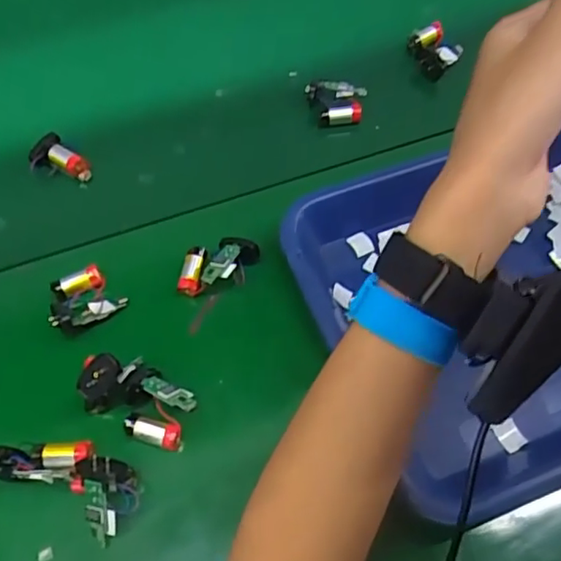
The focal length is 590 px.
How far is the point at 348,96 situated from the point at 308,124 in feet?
0.15

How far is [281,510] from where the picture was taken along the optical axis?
0.877 ft

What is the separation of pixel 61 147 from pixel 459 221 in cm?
37.0

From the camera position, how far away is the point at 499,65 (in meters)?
0.27

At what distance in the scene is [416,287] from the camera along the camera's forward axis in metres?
0.26

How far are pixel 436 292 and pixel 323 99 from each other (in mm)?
323

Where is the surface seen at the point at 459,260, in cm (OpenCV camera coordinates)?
(7.8, -0.9, 25.5)

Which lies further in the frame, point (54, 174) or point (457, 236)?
point (54, 174)

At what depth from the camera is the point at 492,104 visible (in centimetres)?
25.9

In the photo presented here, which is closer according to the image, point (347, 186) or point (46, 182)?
point (347, 186)

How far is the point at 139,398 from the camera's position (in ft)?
1.28

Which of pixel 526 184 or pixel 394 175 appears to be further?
pixel 394 175

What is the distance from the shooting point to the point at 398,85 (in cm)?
54.5

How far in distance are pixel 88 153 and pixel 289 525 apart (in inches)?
14.46

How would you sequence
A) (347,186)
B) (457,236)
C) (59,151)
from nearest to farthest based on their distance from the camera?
(457,236), (347,186), (59,151)

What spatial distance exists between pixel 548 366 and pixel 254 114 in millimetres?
375

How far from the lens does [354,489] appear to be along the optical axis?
26.7 cm

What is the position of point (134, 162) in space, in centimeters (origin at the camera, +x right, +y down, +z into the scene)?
(-12.7, -10.4, 51.2)

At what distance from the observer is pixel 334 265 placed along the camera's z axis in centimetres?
45.2

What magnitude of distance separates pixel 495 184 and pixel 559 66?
60 millimetres

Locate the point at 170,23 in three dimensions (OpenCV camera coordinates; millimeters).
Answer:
(-175, -407, 930)

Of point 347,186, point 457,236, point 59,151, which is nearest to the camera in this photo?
point 457,236

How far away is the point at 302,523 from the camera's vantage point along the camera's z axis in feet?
0.86
